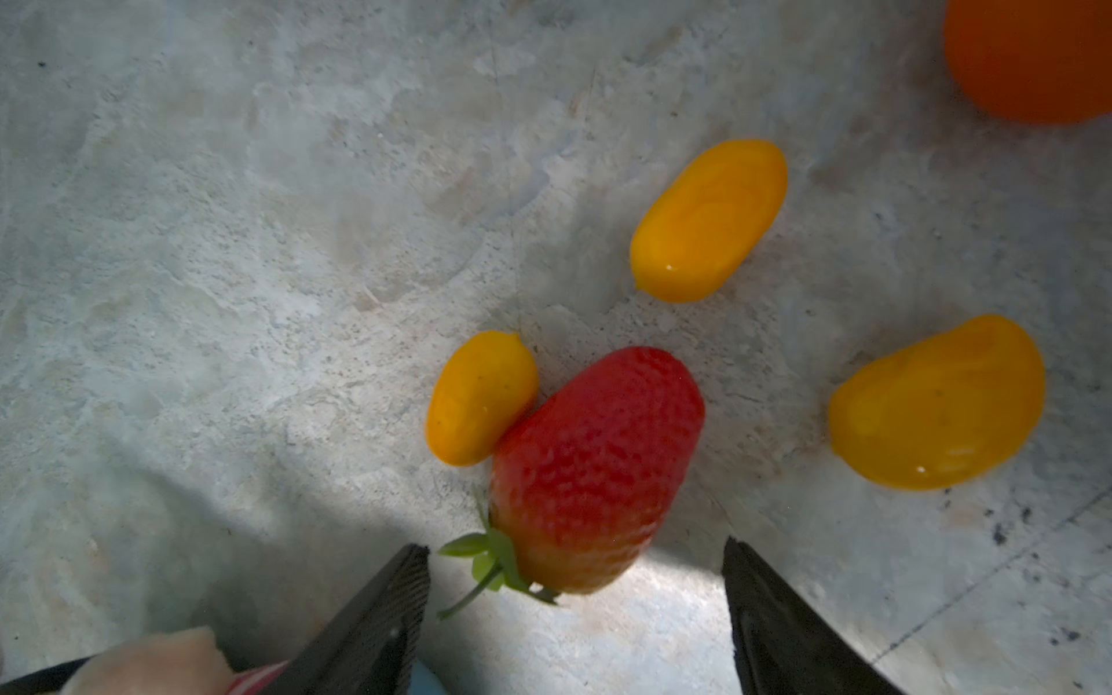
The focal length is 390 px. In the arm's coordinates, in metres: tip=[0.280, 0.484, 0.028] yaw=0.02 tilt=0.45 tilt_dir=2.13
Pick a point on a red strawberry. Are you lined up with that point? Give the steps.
Red strawberry: pixel (593, 469)
Where the gripper would land: (568, 566)
Offset right in the picture ≈ 0.008 m
Offset up in the picture ≈ 0.027 m
Picture right, in the arm's axes = (cos(yaw), sin(yaw)) = (cos(0.02), sin(0.02)) = (1.000, 0.020)
Picture up, in the arm's axes = (-sin(yaw), cos(yaw)) = (-0.020, 1.000)
Move = offset right × picture right + offset up × picture up = 0.008 × (1.000, 0.020) + 0.027 × (-0.020, 1.000) = (0.007, 0.027) m
New position = tip + move = (0.280, 0.484) + (0.007, 0.027) = (0.287, 0.511) m
Length of the move = √(0.007² + 0.027²) = 0.028 m
Lined up (within 0.02 m)? 0.028 ≥ 0.02, so no
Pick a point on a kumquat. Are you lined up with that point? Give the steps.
Kumquat: pixel (482, 397)
Where the gripper would land: (568, 566)
Offset right in the picture ≈ -0.021 m
Offset up in the picture ≈ 0.038 m
Picture right, in the arm's axes = (cos(yaw), sin(yaw)) = (cos(0.02), sin(0.02)) = (1.000, 0.020)
Picture up, in the arm's axes = (-sin(yaw), cos(yaw)) = (-0.020, 1.000)
Move = offset right × picture right + offset up × picture up = -0.021 × (1.000, 0.020) + 0.038 × (-0.020, 1.000) = (-0.022, 0.038) m
New position = tip + move = (0.280, 0.484) + (-0.022, 0.038) = (0.258, 0.522) m
Length of the move = √((-0.022)² + 0.038²) = 0.044 m
Lined up (within 0.02 m)? 0.044 ≥ 0.02, so no
